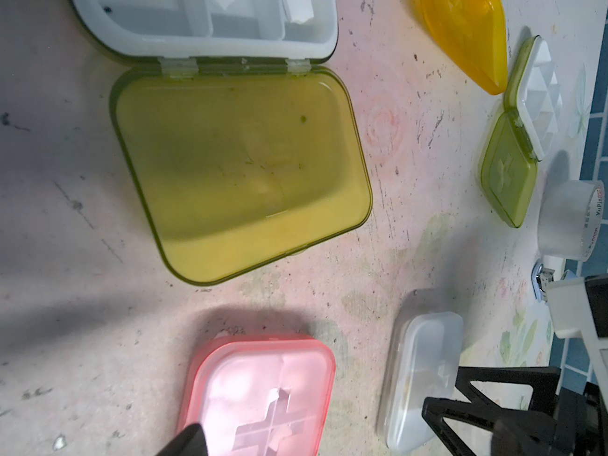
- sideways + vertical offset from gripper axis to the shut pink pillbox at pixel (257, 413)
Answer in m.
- left: 0.041 m / down: 0.037 m
